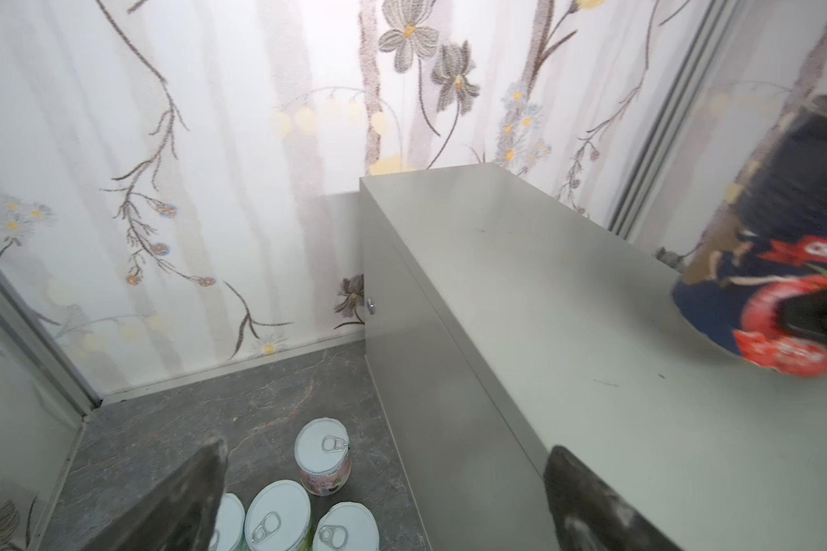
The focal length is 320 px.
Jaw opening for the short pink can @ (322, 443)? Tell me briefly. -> I'd estimate 71 mm.
